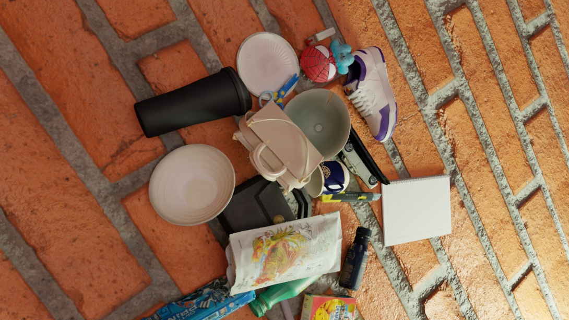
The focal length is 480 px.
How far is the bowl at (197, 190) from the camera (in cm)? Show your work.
Edge pixels: (148, 184), (235, 184)
True size across the line of sight ≈ 17.8 cm
Apparent size = 235 − 148 = 87 px
Distance from the camera = focal length × true size / apparent size = 480 × 17.8 / 87 = 98.2 cm
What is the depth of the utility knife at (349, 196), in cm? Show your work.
Edge pixels: (318, 197), (380, 196)
True size across the line of sight ≈ 15.9 cm
Apparent size = √((380 − 318)² + (197 − 196)²) = 62 px
Distance from the camera = focal length × true size / apparent size = 480 × 15.9 / 62 = 123.1 cm
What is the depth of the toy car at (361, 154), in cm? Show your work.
Edge pixels: (350, 127), (389, 184)
True size across the line of sight ≈ 17.3 cm
Apparent size = √((389 − 350)² + (184 − 127)²) = 69 px
Distance from the camera = focal length × true size / apparent size = 480 × 17.3 / 69 = 120.3 cm
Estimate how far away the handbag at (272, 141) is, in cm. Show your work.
Edge pixels: (246, 113), (305, 184)
True size across the line of sight ≈ 19.4 cm
Apparent size = √((305 − 246)² + (184 − 113)²) = 92 px
Distance from the camera = focal length × true size / apparent size = 480 × 19.4 / 92 = 101.2 cm
